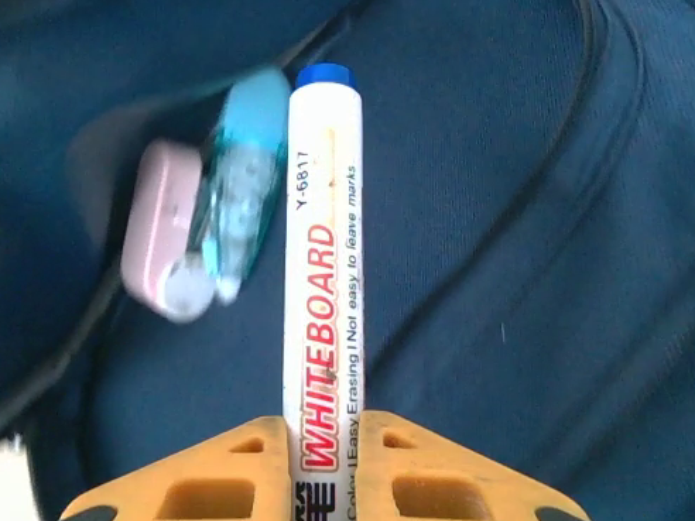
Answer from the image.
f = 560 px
**Question:** Which lies at a shorter distance from the camera: point (229, 294) or the white whiteboard marker located at (324, 260)?
a) the white whiteboard marker located at (324, 260)
b) point (229, 294)
**Answer:** a

**Question:** Distance, point (123, 356) to the white whiteboard marker located at (324, 260)?
a) 172 mm
b) 115 mm
**Answer:** a

**Question:** Am I right that point (120, 326) is closer to the camera than point (67, 259), or not?
a) No
b) Yes
**Answer:** a

**Question:** In this image, which is closer: point (384, 75) or point (407, 469)?
a) point (407, 469)
b) point (384, 75)
**Answer:** a

**Question:** How far is point (399, 43) from me, looking through this camera?
a) 218 mm
b) 99 mm
**Answer:** a

